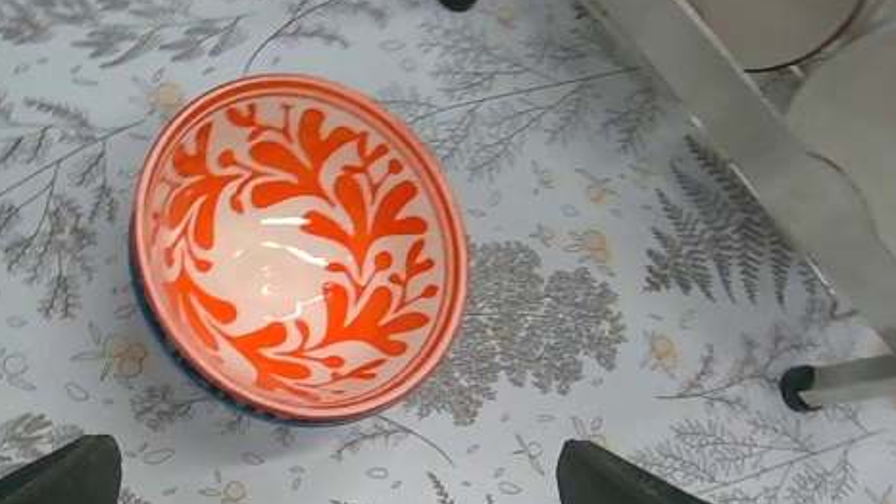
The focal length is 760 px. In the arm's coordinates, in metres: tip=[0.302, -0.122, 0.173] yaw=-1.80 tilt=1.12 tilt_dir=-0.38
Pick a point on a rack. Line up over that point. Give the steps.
Rack: pixel (806, 195)
Where the gripper would land: (226, 492)
Gap right in the picture ≈ 0.224 m
Gap up in the picture ≈ 0.123 m
Picture right, in the arm's axes = (cos(yaw), sin(yaw)) = (cos(-1.80), sin(-1.80)) = (-0.227, -0.974)
Picture up, in the arm's axes = (-sin(yaw), cos(yaw)) = (0.974, -0.227)
Move = gap right × picture right + gap up × picture up = 0.224 × (-0.227, -0.974) + 0.123 × (0.974, -0.227) = (0.069, -0.246) m
Goal = tip + move = (0.302, -0.122) + (0.069, -0.246) = (0.371, -0.368) m
Distance to move = √(0.069² + (-0.246)²) = 0.255 m
Lined up already (within 0.02 m)? 0.255 ≥ 0.02, so no
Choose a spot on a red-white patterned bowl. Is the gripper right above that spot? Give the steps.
Red-white patterned bowl: pixel (302, 241)
Where the gripper would land: (226, 492)
Gap right in the picture ≈ 0.019 m
Gap up in the picture ≈ 0.093 m
Picture right, in the arm's axes = (cos(yaw), sin(yaw)) = (cos(-1.80), sin(-1.80)) = (-0.227, -0.974)
Picture up, in the arm's axes = (-sin(yaw), cos(yaw)) = (0.974, -0.227)
Move = gap right × picture right + gap up × picture up = 0.019 × (-0.227, -0.974) + 0.093 × (0.974, -0.227) = (0.086, -0.040) m
Goal = tip + move = (0.302, -0.122) + (0.086, -0.040) = (0.388, -0.162) m
Distance to move = √(0.086² + (-0.040)²) = 0.095 m
Lined up (within 0.02 m)? 0.095 ≥ 0.02, so no
